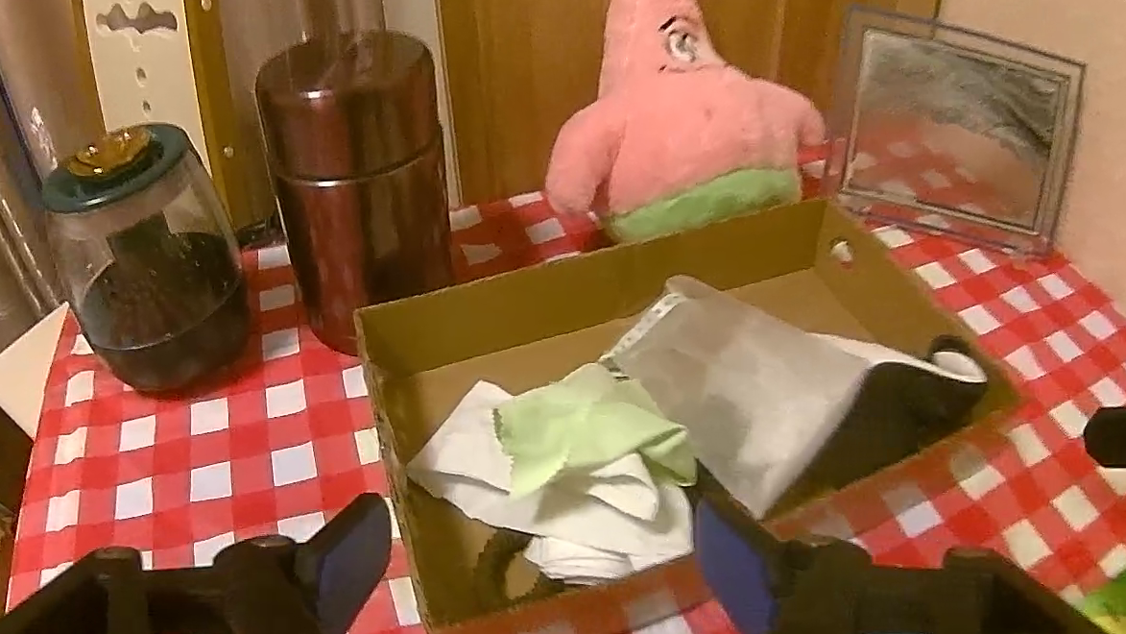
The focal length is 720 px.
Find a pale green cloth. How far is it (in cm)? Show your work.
Pixel: (583, 421)
Endpoints: (497, 433), (672, 422)
Size in the image = √((672 − 497)² + (433 − 422)²) = 175 px
True size ≈ 8.0 cm
Distance from the camera = focal length × true size / size in the image = 720 × 8.0 / 175 = 32.9 cm
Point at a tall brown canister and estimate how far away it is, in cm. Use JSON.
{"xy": [348, 109], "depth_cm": 36.5}
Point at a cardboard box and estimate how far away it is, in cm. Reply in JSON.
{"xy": [518, 329], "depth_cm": 45.8}
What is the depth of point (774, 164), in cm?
47.0
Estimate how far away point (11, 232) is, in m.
1.209
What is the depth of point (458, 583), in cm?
33.8
